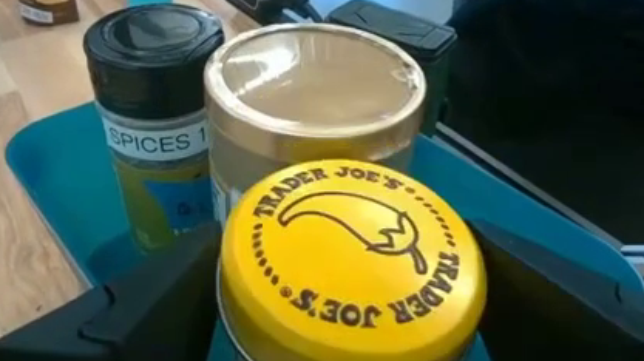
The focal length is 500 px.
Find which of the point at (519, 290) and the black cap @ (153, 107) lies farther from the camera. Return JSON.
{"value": "black cap @ (153, 107)"}
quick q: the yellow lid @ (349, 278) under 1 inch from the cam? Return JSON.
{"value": false}
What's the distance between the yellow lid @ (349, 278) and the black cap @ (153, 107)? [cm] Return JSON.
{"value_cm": 9.7}
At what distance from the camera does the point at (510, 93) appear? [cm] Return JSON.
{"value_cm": 79.8}
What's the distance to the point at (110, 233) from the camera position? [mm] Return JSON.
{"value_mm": 222}
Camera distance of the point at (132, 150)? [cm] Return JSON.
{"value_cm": 16.3}
